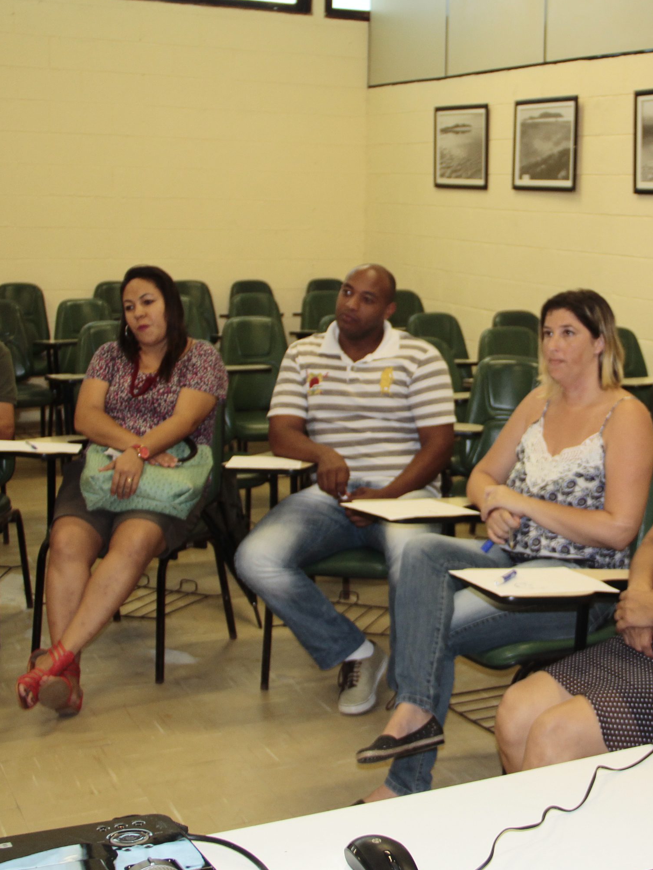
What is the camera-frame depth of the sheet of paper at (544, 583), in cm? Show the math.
Edges: (450, 571), (618, 590)
True span across the line of sight: about 34.4 cm
Span in pixels = sqrt((618 - 450)^2 + (590 - 571)^2) = 169 px
Focal length: about 1180 px
Depth = focal length * true span / span in pixels = 1180 * 34.4 / 169 = 240.2 cm
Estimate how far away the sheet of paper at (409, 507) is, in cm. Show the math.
Edges: (348, 509), (475, 509)
True span across the line of sight: about 32.2 cm
Span in pixels = 475 - 348 = 127 px
Depth = focal length * true span / span in pixels = 1180 * 32.2 / 127 = 299.2 cm
